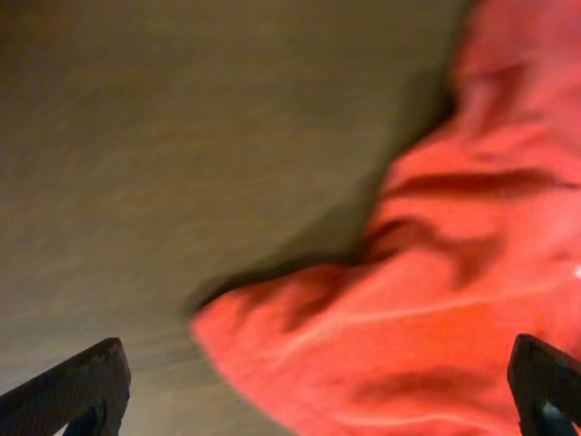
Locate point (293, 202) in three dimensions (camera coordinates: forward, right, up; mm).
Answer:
(212, 2, 8)

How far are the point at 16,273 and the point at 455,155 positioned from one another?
23.5 centimetres

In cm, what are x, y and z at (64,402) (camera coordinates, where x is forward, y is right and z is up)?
(7.6, -4.2, -3.4)

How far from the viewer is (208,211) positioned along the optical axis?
20.6 cm

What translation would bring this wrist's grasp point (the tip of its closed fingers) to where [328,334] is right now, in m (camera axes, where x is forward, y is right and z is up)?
(0.117, 0.014, -0.029)

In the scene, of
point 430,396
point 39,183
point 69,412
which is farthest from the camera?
point 430,396

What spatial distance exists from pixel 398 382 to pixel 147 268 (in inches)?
5.87

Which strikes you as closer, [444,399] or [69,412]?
[69,412]

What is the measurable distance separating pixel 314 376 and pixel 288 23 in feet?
0.621

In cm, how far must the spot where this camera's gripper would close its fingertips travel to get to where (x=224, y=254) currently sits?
12.1

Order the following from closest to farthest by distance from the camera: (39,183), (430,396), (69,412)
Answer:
(69,412) → (39,183) → (430,396)

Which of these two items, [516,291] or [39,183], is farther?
[516,291]

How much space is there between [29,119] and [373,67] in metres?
0.175

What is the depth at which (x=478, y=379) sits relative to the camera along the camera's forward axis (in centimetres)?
22.3

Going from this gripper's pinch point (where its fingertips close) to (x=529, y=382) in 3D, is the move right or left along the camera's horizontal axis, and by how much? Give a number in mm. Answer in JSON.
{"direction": "right", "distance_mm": 46}

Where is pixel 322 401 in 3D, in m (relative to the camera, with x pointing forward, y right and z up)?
(0.210, 0.017, -0.099)

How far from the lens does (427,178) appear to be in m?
0.218

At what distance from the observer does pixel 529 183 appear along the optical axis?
0.745 ft

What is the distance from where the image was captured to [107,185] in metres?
0.200

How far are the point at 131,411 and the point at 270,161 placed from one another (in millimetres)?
145

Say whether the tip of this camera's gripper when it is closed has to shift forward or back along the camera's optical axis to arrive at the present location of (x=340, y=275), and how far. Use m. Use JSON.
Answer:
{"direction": "forward", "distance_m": 0.112}

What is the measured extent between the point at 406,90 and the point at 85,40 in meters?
0.167

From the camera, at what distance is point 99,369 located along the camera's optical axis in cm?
8.7

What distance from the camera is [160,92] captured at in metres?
0.202

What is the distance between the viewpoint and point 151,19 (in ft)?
0.660

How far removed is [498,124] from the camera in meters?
0.224

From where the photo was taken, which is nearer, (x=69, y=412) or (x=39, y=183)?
(x=69, y=412)
